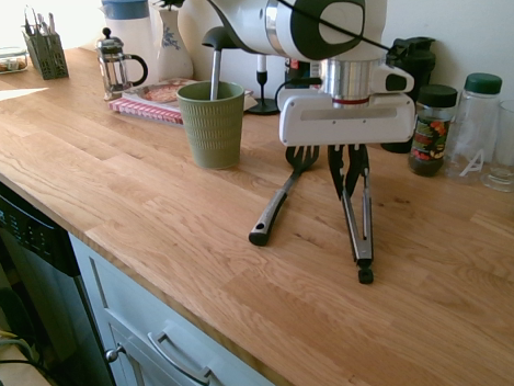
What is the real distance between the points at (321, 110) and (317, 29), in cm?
14.8
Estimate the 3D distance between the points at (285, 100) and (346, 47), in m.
0.121
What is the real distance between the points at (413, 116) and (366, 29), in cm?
14.7
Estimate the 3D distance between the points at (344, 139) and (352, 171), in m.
0.056
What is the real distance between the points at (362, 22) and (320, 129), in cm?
16.0
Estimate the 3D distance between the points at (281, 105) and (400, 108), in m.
0.171
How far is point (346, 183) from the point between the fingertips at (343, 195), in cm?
2.4
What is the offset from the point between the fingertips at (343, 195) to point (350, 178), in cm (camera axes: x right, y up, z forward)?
0.7, 2.7, -2.5
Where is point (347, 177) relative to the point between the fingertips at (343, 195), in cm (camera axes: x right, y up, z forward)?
0.3, 2.9, -2.6
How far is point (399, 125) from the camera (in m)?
0.629
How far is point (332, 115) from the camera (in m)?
0.620
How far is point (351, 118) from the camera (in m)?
0.621
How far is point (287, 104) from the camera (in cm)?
60.7
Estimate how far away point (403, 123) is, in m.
0.628
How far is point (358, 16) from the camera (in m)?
0.511
